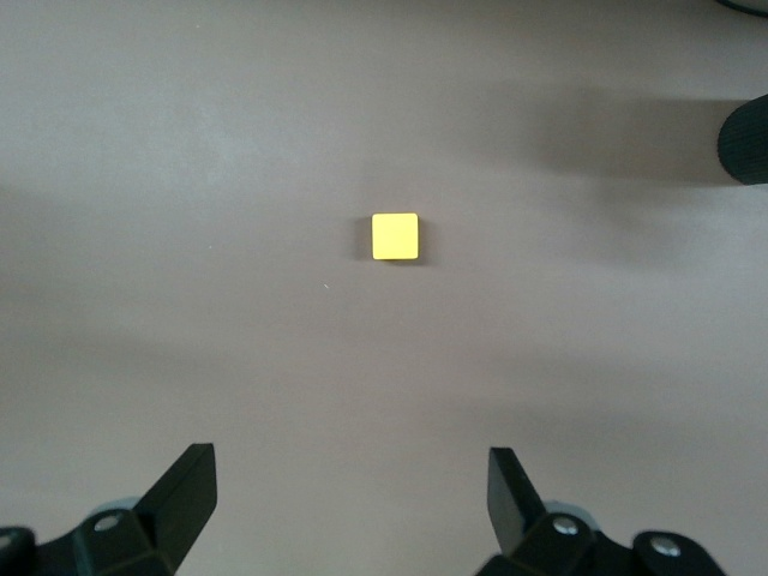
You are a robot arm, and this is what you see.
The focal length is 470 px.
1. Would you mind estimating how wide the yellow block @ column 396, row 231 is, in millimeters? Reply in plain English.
The physical width of the yellow block @ column 396, row 231 comes out to 50 millimeters.
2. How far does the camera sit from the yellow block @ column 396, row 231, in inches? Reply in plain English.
The yellow block @ column 396, row 231 sits 20.0 inches from the camera.
